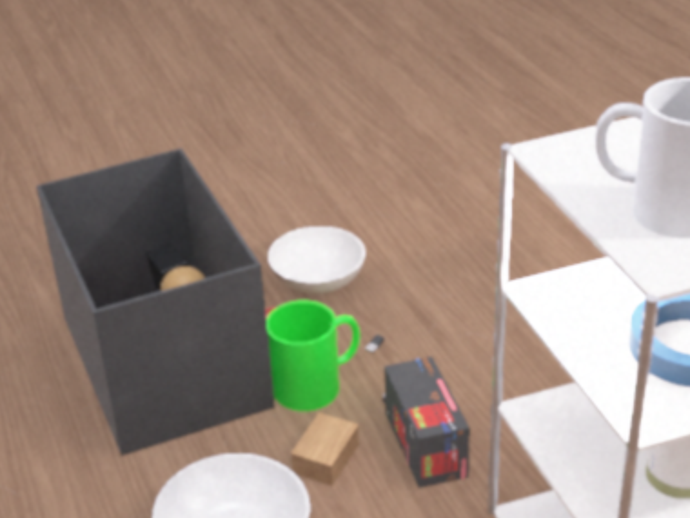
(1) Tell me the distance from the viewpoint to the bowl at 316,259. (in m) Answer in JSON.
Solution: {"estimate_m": 1.79}
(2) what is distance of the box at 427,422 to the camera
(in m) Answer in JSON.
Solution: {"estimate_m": 1.40}
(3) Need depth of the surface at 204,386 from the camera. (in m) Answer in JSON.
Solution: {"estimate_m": 1.48}
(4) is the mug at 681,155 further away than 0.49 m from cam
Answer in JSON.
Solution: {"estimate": true}
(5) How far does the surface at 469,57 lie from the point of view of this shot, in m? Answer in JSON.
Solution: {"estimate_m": 2.31}
